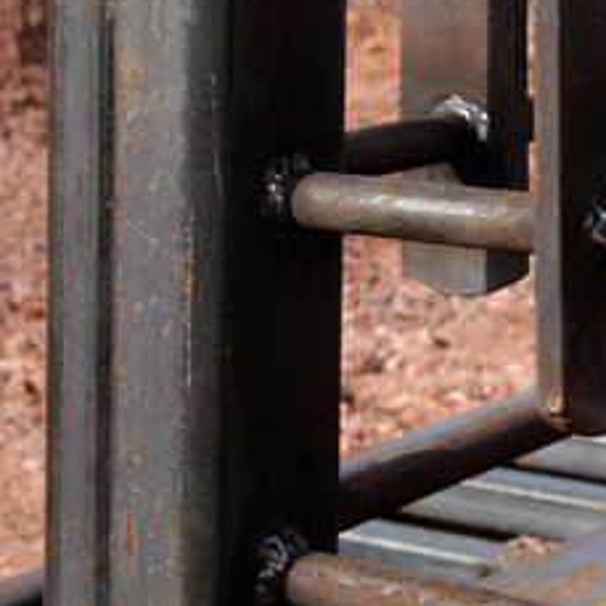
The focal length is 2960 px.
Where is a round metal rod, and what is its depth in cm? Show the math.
Position in the image: (416, 210)
Endpoints: (292, 197), (533, 223)
Apparent size = sqrt((533 - 292)^2 + (223 - 197)^2) = 242 px
Physical size: about 11.0 cm
Distance = focal length * physical size / apparent size = 2960 * 11.0 / 242 = 134.5 cm
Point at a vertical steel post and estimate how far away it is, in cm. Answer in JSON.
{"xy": [191, 154], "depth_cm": 136.3}
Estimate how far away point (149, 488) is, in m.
1.38
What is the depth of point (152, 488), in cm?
137.6
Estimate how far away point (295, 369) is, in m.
1.41
